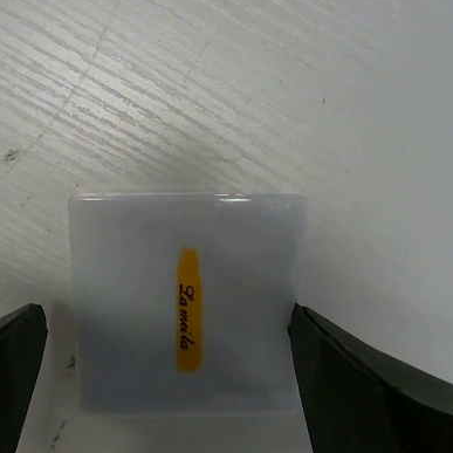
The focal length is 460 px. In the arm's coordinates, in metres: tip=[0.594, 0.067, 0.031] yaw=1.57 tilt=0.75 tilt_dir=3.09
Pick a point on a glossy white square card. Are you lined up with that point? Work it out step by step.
Glossy white square card: pixel (186, 299)
Spot straight below the gripper: (166, 307)
Error right in the image ≈ 0.007 m
Error up in the image ≈ 0.003 m
Image right, in the arm's axes = (cos(yaw), sin(yaw)) = (cos(1.57), sin(1.57)) = (0.001, 1.000)
Image up, in the arm's axes = (-sin(yaw), cos(yaw)) = (-1.000, 0.001)
Move = error right × image right + error up × image up = 0.007 × (0.001, 1.000) + 0.003 × (-1.000, 0.001) = (-0.003, 0.007) m
Goal = tip + move = (0.594, 0.067) + (-0.003, 0.007) = (0.591, 0.074) m
Distance to move = √((-0.003)² + 0.007²) = 0.008 m
Lined up (within 0.02 m)? 0.008 < 0.02, so yes
